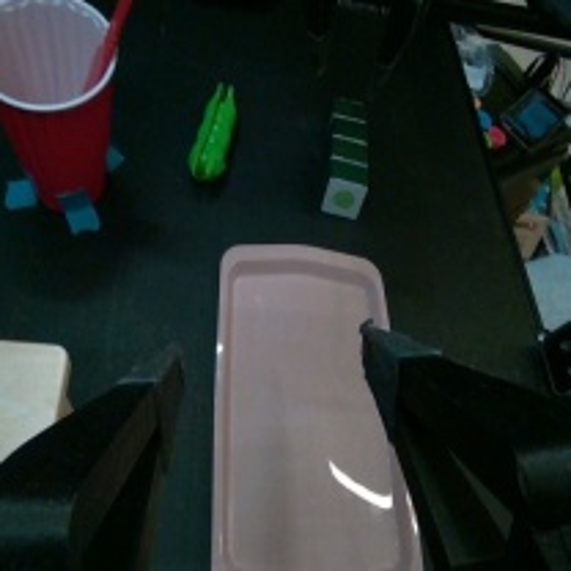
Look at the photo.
In this image, the depth of pixel x=42, y=251 is roughly 36.0 centimetres.
From the viewpoint of this photo, pixel x=130, y=127 is 43.4 centimetres away.
The range from the camera to pixel x=179, y=237 is 39.3 centimetres.
In this image, the depth of pixel x=330, y=421 is roughly 34.7 centimetres.
